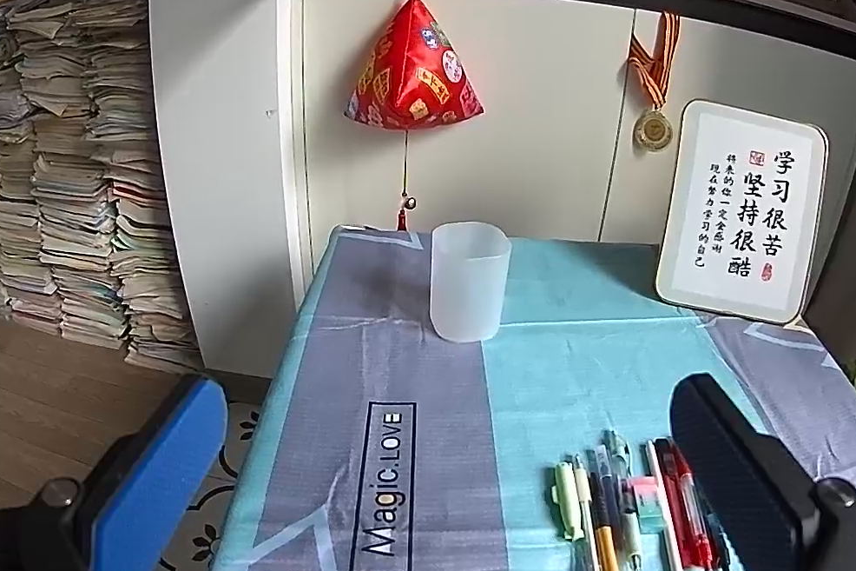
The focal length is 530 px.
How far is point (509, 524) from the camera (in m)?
0.32
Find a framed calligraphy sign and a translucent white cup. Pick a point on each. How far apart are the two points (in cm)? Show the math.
Framed calligraphy sign: pixel (744, 211), depth ≈ 55.0 cm
Translucent white cup: pixel (468, 281), depth ≈ 47.3 cm
Difference in the image plane ≈ 32.8 cm
Depth difference = 55.0 - 47.3 = 7.7 cm
Total distance = √(difference in the image plane² + depth difference²) = √(32.8² + 7.7²) = 33.7 cm
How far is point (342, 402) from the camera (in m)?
0.41
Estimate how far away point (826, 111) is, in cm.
80.3
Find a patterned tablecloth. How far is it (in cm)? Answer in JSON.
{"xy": [453, 528], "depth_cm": 31.6}
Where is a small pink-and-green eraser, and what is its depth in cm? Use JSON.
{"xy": [648, 498], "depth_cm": 33.0}
